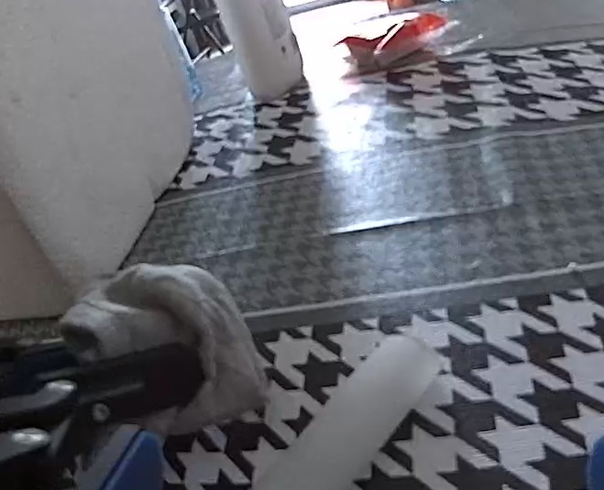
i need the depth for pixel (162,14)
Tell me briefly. Roughly 13.1 in.
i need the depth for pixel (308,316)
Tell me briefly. Roughly 8.3 in.
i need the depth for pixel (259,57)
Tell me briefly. Roughly 15.2 in.
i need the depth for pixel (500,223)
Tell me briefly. Roughly 8.5 in.
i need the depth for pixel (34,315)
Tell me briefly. Roughly 10.7 in.
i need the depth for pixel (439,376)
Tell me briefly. Roughly 6.6 in.
